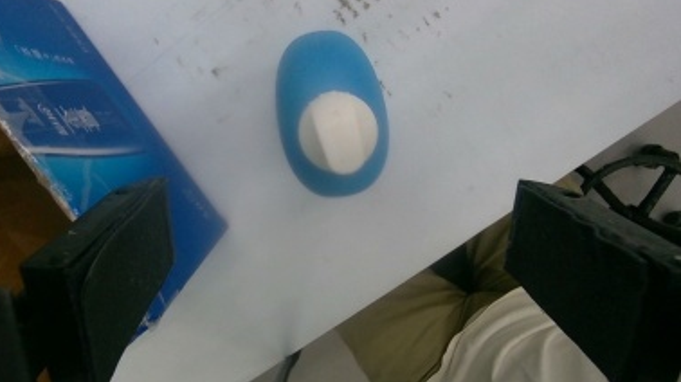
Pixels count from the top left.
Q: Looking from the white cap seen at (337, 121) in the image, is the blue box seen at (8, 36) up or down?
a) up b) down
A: a
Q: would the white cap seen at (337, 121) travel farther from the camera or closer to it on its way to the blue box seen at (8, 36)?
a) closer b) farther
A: b
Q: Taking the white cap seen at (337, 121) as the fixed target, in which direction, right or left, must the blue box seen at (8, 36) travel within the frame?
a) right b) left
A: a
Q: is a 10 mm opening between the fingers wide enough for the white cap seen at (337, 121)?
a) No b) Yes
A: a
